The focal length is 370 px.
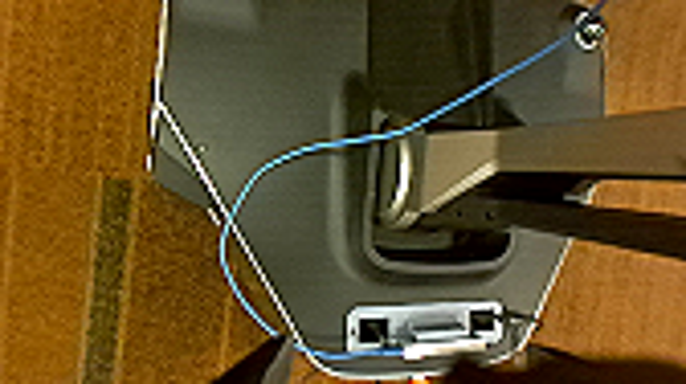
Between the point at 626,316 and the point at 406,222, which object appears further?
the point at 626,316

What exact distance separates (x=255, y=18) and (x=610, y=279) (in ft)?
3.79

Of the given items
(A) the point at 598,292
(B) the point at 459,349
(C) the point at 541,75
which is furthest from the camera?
(A) the point at 598,292

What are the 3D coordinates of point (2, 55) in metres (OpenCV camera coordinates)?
(-0.533, -0.215, 0.579)

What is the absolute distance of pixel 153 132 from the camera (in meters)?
0.38

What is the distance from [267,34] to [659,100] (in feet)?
4.02

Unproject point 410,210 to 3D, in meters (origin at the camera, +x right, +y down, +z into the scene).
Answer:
(0.066, 0.018, 0.360)

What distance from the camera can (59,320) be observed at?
63.1cm

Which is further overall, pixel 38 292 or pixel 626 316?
pixel 626 316

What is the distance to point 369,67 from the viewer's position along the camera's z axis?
1.483ft

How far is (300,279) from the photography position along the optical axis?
413 mm

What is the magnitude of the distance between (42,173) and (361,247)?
55.4cm

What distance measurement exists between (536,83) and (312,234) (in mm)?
402

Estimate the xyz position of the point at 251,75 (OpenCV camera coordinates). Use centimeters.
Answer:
(-9.9, -12.7, 40.1)

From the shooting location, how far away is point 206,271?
2.284ft

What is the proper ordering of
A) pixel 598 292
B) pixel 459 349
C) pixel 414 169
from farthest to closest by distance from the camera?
pixel 598 292 → pixel 459 349 → pixel 414 169

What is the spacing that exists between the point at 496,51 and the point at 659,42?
917 mm

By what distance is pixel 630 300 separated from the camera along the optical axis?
3.534 ft

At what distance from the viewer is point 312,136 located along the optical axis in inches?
16.25

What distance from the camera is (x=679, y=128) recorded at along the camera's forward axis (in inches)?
6.81

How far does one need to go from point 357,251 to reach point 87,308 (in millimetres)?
530

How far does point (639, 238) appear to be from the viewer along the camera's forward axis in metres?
0.20

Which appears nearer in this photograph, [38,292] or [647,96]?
[38,292]
